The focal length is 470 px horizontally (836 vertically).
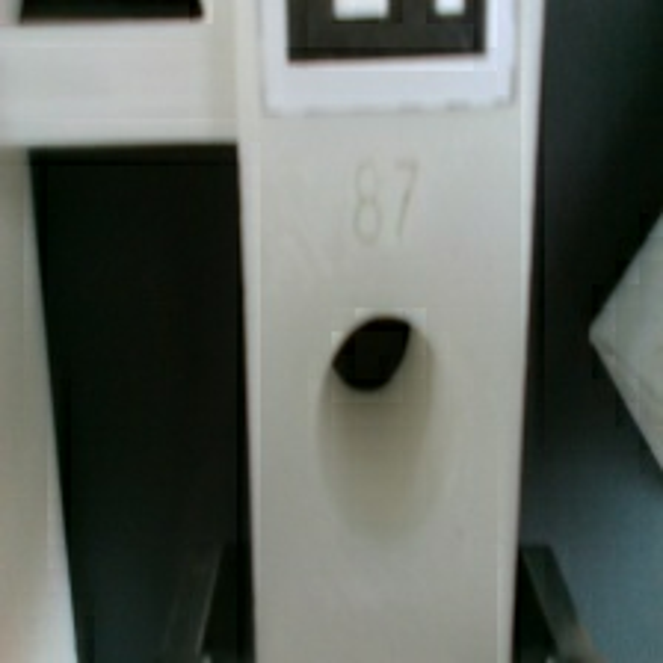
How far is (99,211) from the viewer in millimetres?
75

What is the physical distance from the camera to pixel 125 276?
7.7 cm

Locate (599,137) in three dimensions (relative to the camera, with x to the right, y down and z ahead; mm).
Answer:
(40, -16, 71)

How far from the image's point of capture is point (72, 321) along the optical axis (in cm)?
7.8

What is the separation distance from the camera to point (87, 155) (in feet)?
0.242

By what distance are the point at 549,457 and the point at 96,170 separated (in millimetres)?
78

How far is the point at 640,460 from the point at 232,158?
73mm

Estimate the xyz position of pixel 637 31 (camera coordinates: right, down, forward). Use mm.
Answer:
(45, -25, 69)

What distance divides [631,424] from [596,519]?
0.011 meters

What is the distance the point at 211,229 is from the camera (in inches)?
2.96

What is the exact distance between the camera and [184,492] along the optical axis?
0.082 meters

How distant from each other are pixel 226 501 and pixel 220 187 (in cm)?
3.0

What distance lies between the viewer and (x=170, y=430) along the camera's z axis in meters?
0.080

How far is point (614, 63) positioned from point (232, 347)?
64 mm

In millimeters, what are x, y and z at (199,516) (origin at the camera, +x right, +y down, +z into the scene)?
(-24, 19, 82)

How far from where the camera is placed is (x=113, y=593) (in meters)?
0.085

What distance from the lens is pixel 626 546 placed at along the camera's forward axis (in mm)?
81
